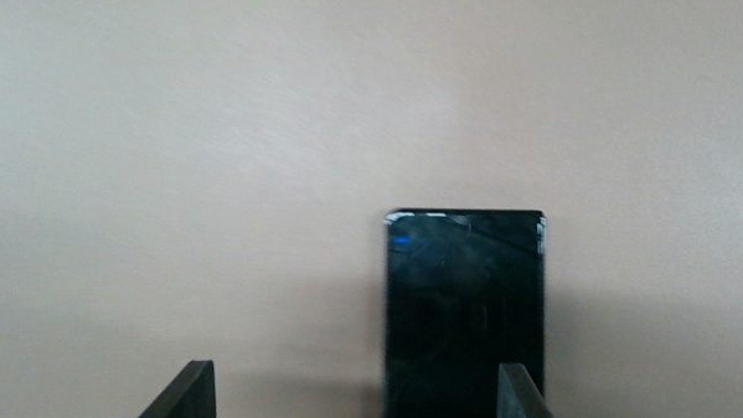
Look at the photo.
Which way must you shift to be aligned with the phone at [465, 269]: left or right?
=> right
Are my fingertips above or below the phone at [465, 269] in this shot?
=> below
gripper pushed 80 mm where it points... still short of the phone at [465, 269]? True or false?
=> false
